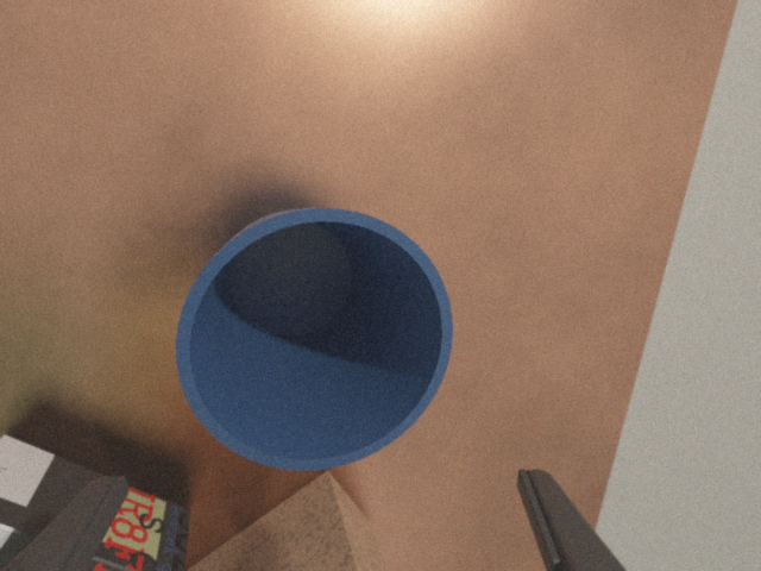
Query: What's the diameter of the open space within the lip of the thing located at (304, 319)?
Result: Roughly 70mm
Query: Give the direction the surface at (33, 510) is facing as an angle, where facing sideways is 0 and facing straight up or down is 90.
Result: Roughly 0 degrees
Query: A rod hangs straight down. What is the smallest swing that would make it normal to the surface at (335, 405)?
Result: Roughly 82 degrees
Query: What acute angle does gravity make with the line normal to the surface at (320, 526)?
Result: Roughly 90 degrees
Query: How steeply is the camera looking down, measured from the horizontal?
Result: Roughly 68 degrees
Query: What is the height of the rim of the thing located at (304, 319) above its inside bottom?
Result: Roughly 76mm
